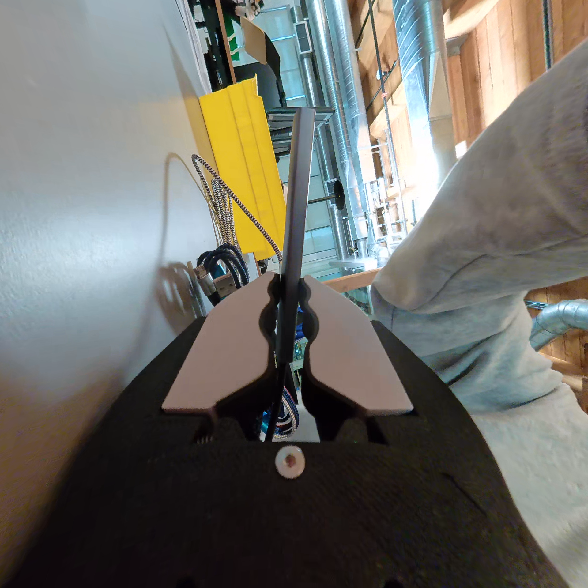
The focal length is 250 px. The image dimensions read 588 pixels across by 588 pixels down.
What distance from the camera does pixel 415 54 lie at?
2379 millimetres

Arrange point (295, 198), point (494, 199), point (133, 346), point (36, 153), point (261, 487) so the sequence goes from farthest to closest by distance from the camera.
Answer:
point (494, 199) > point (295, 198) > point (133, 346) > point (36, 153) > point (261, 487)

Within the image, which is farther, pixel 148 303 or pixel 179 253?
pixel 179 253

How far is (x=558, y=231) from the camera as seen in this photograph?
0.137 metres

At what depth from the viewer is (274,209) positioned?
446mm

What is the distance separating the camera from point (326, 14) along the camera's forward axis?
4500 millimetres

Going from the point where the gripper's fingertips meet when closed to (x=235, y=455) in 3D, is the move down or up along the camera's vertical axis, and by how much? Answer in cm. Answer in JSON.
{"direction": "down", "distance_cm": 4.3}

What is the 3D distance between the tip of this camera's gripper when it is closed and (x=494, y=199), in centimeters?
13.5

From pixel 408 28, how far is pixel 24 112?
3.609m

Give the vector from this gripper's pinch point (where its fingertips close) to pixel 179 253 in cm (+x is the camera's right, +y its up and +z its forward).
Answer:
(-7.1, 1.6, 1.1)

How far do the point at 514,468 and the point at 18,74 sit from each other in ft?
1.350

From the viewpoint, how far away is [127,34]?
0.158m

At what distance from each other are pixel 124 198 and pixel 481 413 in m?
0.390

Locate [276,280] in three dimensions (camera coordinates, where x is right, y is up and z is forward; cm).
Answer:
(-0.8, 0.6, 11.7)

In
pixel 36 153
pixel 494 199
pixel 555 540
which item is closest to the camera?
pixel 36 153

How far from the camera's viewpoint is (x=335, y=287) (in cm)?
313.5

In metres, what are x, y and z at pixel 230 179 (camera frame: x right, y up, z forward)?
(-0.113, 0.203, 0.436)

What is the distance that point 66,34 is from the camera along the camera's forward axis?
0.094 m

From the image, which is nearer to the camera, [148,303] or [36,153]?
[36,153]

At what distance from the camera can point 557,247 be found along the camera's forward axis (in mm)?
146

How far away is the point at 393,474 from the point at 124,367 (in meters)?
0.082

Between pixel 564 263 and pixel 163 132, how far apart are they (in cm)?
28.5

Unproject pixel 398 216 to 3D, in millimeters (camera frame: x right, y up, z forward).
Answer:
(2026, 1510, 4778)

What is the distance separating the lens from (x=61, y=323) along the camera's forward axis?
0.203 feet

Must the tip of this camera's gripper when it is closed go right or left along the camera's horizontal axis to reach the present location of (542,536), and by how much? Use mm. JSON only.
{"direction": "right", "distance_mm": 207}

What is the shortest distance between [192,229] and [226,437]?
0.175 metres

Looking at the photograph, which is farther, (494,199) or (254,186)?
(254,186)
